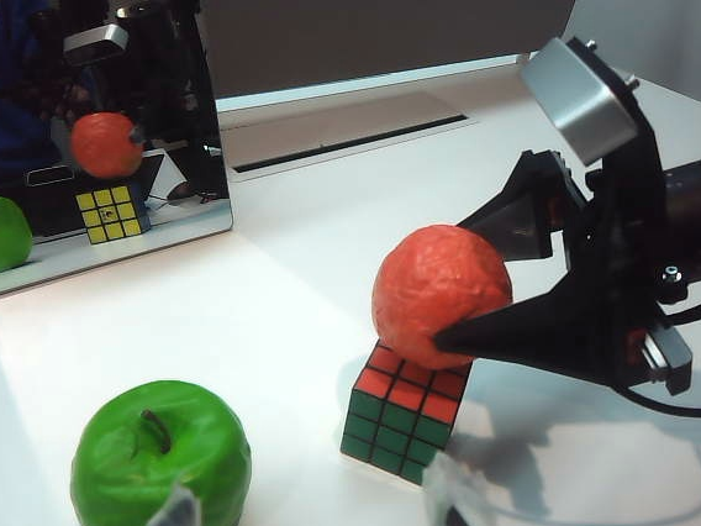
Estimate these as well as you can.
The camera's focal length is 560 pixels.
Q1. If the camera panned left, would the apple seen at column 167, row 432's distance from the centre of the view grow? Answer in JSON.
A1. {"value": "no"}

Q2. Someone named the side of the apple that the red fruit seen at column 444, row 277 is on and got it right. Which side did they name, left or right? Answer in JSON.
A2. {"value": "right"}

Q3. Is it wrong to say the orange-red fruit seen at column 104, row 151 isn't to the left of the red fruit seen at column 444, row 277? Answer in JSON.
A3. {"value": "yes"}

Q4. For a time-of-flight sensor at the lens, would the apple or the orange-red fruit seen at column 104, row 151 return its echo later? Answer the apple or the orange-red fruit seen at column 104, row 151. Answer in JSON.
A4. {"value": "the orange-red fruit"}

